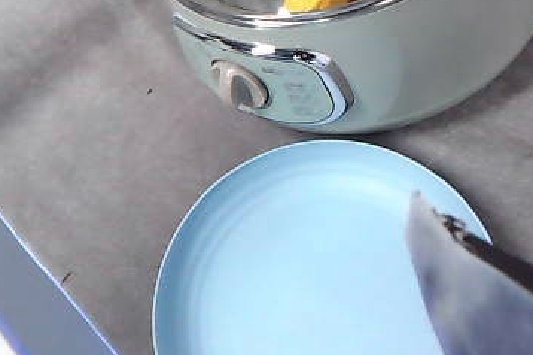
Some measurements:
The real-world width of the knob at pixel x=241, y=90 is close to 3.7 centimeters.
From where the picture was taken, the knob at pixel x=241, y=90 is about 40.1 centimeters away.
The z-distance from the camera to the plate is 39.7 centimeters.
